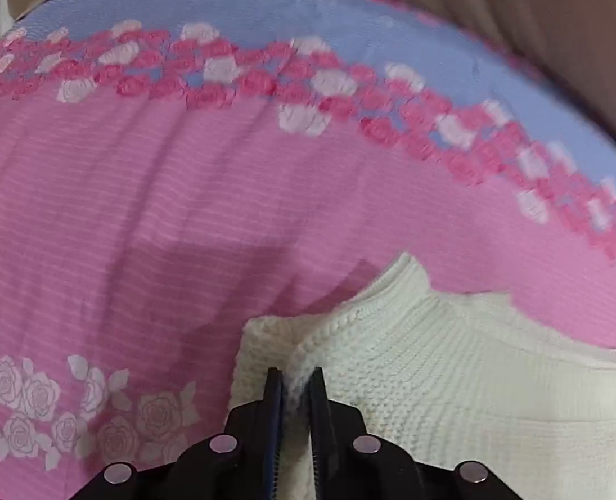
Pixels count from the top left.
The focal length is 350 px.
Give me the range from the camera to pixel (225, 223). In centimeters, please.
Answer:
19.3 centimetres.
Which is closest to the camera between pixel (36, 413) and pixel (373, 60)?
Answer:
Pixel (36, 413).
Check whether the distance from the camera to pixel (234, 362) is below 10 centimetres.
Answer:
No.
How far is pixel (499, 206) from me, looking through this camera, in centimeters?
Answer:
24.7 centimetres.
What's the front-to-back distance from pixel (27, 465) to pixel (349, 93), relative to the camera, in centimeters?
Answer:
16.4 centimetres.
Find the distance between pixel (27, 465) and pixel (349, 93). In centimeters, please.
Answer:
34.3 centimetres.
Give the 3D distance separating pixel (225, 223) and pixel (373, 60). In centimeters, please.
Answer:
24.0 centimetres.
